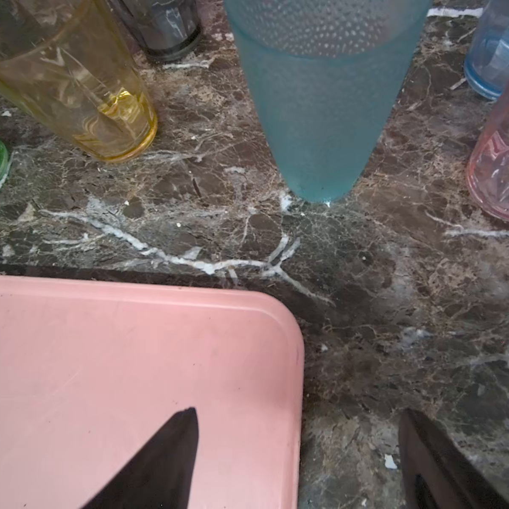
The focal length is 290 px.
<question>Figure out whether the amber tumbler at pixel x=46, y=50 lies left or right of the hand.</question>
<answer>left</answer>
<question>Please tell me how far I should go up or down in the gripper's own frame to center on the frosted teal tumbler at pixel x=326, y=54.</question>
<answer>up by 103 mm</answer>
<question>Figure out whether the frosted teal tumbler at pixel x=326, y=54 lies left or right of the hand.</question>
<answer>right</answer>
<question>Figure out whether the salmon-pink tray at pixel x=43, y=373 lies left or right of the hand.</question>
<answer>left</answer>
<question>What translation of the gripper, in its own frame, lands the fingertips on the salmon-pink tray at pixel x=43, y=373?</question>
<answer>left by 161 mm / down by 55 mm / forward by 75 mm</answer>
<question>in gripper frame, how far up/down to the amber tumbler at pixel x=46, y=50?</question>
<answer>up by 112 mm</answer>
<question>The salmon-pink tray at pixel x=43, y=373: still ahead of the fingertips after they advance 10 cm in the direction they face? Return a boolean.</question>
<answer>false</answer>
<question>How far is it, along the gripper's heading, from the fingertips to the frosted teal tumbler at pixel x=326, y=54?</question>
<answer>~54 mm</answer>
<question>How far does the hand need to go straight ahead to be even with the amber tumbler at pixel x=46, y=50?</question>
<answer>~112 mm</answer>
